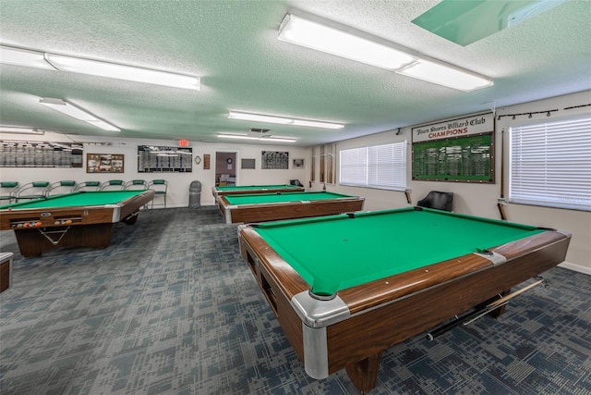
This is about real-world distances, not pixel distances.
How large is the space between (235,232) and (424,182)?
4060 mm

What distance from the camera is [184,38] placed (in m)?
1.78

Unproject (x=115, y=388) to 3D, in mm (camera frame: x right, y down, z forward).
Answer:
(-1053, 1121, 1329)

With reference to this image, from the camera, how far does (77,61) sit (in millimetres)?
2035

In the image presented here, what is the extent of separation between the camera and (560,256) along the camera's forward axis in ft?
5.99

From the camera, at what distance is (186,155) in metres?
7.71

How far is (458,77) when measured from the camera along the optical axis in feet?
7.67

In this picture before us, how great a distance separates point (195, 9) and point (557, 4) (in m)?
2.13

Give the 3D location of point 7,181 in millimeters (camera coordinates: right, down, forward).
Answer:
(-7713, -421, 6078)

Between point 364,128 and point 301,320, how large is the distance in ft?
17.0

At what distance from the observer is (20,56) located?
6.42 ft

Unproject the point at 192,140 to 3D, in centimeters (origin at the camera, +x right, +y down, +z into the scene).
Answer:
(-336, -187, 739)

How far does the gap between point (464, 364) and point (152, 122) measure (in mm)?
5931

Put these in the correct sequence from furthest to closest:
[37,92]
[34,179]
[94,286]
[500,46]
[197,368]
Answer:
1. [34,179]
2. [37,92]
3. [94,286]
4. [500,46]
5. [197,368]

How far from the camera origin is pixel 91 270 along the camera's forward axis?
113 inches

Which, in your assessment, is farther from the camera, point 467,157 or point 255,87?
point 467,157

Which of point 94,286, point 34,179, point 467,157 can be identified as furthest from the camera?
point 34,179

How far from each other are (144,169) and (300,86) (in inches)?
263

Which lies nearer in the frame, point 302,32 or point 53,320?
point 302,32

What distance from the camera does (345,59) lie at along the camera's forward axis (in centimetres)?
210

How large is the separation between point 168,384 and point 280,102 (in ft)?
10.8

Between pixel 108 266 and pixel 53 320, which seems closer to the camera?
pixel 53 320

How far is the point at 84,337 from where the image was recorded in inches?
68.4
